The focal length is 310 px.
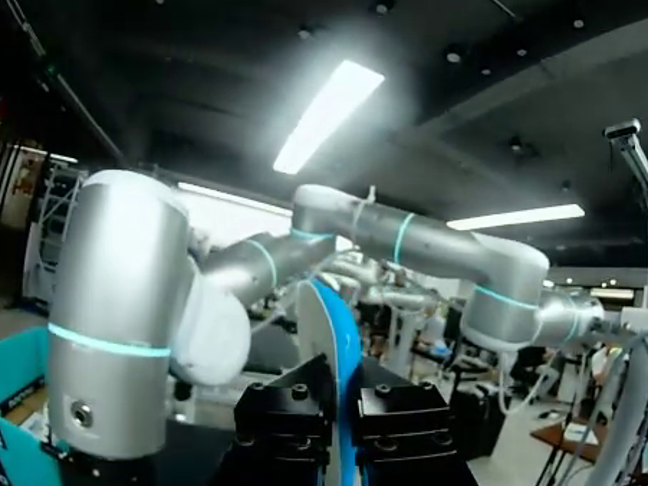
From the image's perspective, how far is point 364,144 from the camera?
11.227ft

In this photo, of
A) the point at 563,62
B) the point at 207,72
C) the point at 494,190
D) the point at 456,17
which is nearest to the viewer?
the point at 563,62

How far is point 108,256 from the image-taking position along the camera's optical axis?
0.474ft

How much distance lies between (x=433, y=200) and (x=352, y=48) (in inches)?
113.43

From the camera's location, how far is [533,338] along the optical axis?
0.442 metres

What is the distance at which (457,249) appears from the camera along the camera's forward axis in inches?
17.88

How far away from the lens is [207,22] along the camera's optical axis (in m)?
1.910

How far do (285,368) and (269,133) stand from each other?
2998mm

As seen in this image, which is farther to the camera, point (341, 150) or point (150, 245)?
point (341, 150)

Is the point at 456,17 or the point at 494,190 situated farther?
the point at 494,190

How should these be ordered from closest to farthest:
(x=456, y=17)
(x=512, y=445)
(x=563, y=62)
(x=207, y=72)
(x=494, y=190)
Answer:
(x=563, y=62) → (x=456, y=17) → (x=512, y=445) → (x=207, y=72) → (x=494, y=190)

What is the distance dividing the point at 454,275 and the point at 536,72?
190.1cm

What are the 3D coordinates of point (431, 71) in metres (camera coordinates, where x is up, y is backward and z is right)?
(1.409, -2.077, 0.856)

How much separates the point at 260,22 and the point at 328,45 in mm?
585

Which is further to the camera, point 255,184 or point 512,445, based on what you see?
point 255,184

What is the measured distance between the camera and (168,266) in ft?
0.559

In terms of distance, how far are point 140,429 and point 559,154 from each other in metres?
3.606

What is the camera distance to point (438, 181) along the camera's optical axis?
3.802 meters

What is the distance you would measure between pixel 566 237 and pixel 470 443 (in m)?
4.422

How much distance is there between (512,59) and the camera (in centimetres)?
151.2

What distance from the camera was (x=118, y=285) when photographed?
0.144 metres

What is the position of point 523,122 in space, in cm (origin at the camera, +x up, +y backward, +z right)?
(113.8, -221.8, 183.5)

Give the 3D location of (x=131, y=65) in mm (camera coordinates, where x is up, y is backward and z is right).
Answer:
(1972, -2438, -2165)
